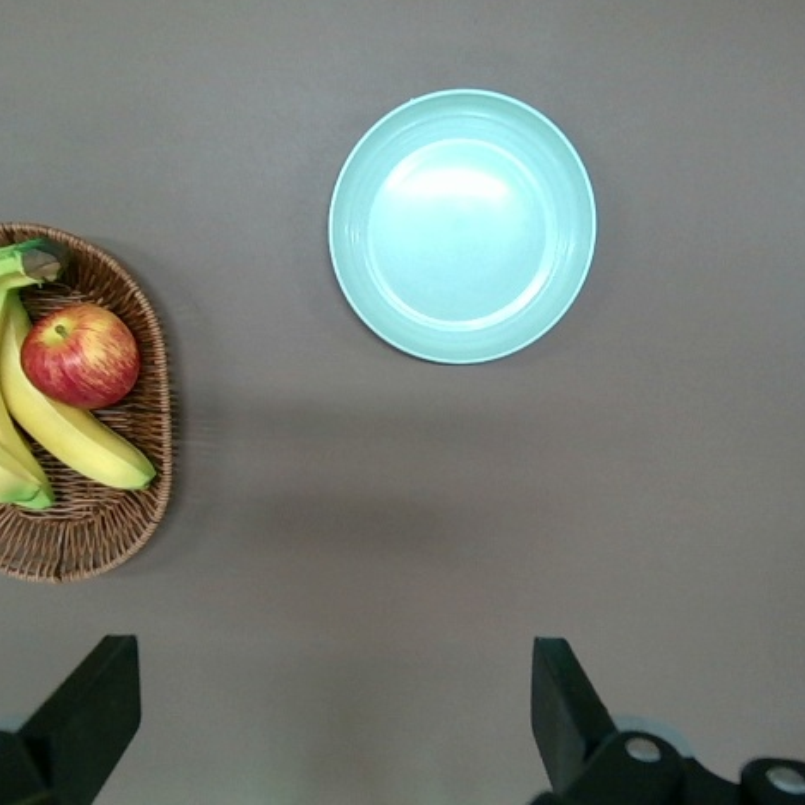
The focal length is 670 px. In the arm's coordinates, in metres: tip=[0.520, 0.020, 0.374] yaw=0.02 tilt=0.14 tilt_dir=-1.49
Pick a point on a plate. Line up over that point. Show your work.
Plate: pixel (464, 203)
Going straight down, the gripper lands at: (362, 370)
Error right in the image ≈ 0.080 m
Error up in the image ≈ 0.127 m
Image right, in the arm's axes = (cos(yaw), sin(yaw)) = (cos(0.02), sin(0.02)) = (1.000, 0.020)
Image up, in the arm's axes = (-sin(yaw), cos(yaw)) = (-0.020, 1.000)
Move = error right * image right + error up * image up = 0.080 * (1.000, 0.020) + 0.127 * (-0.020, 1.000) = (0.077, 0.129) m
Target = tip + move = (0.520, 0.020) + (0.077, 0.129) = (0.597, 0.149) m
Distance to move = sqrt(0.077^2 + 0.129^2) = 0.150 m
Lined up already (within 0.02 m)? 0.150 >= 0.02, so no
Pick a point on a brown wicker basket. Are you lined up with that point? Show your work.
Brown wicker basket: pixel (96, 526)
Going straight down, the gripper lands at: (362, 370)
Error right in the image ≈ -0.220 m
Error up in the image ≈ -0.123 m
Image right, in the arm's axes = (cos(yaw), sin(yaw)) = (cos(0.02), sin(0.02)) = (1.000, 0.020)
Image up, in the arm's axes = (-sin(yaw), cos(yaw)) = (-0.020, 1.000)
Move = error right * image right + error up * image up = -0.220 * (1.000, 0.020) + (-0.123) * (-0.020, 1.000) = (-0.218, -0.127) m
Target = tip + move = (0.520, 0.020) + (-0.218, -0.127) = (0.302, -0.107) m
Distance to move = sqrt((-0.218)^2 + (-0.127)^2) = 0.252 m
Lined up (within 0.02 m)? 0.252 >= 0.02, so no
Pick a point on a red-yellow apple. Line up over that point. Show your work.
Red-yellow apple: pixel (78, 354)
Going straight down, the gripper lands at: (362, 370)
Error right in the image ≈ -0.194 m
Error up in the image ≈ 0.028 m
Image right, in the arm's axes = (cos(yaw), sin(yaw)) = (cos(0.02), sin(0.02)) = (1.000, 0.020)
Image up, in the arm's axes = (-sin(yaw), cos(yaw)) = (-0.020, 1.000)
Move = error right * image right + error up * image up = -0.194 * (1.000, 0.020) + 0.028 * (-0.020, 1.000) = (-0.195, 0.024) m
Target = tip + move = (0.520, 0.020) + (-0.195, 0.024) = (0.325, 0.044) m
Distance to move = sqrt((-0.195)^2 + 0.024^2) = 0.196 m
Lined up already (within 0.02 m)? 0.196 >= 0.02, so no
